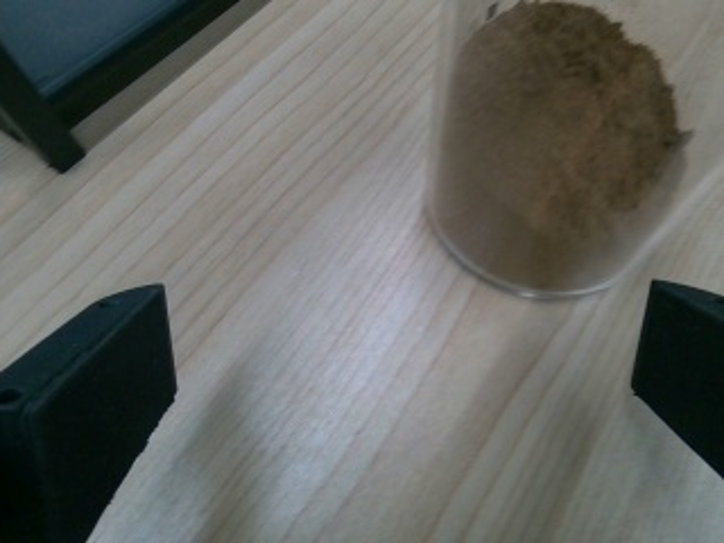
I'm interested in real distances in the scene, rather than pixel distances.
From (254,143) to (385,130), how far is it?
0.135ft

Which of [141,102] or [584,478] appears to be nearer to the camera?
[584,478]

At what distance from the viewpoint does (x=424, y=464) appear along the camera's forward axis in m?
0.108

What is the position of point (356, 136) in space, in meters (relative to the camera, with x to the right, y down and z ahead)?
(-0.002, -0.042, 0.153)

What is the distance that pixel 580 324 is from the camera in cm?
12.5

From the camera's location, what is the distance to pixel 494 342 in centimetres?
12.1

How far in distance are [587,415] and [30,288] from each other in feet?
0.475

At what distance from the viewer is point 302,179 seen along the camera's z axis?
0.477 feet

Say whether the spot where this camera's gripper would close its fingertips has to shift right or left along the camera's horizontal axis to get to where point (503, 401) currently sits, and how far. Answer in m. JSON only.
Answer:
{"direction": "right", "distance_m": 0.026}

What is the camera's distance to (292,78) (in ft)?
0.549

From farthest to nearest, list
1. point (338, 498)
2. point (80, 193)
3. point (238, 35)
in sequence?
point (238, 35), point (80, 193), point (338, 498)

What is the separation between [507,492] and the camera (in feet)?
0.347

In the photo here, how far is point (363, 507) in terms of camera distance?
10.4cm

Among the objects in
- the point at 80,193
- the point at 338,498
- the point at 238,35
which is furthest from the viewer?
the point at 238,35

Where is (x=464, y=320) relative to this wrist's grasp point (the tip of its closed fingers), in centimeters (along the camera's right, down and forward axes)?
(1.9, 0.5, 1.0)

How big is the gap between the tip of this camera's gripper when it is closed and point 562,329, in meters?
0.045

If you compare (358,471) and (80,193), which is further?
(80,193)

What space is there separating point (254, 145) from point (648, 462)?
0.134 metres

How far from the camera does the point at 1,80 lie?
0.114 metres

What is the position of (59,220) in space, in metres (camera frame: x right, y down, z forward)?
(-0.087, -0.015, 0.139)

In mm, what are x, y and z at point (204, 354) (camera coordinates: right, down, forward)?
(-39, 20, 120)

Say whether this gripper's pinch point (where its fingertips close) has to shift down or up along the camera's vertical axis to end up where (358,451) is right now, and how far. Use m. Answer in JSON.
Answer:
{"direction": "down", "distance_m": 0.032}

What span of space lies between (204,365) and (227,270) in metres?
0.026

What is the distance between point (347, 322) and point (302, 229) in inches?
1.21

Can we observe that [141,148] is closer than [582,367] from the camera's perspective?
No

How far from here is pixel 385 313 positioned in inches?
4.90

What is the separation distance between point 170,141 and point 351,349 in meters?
0.090
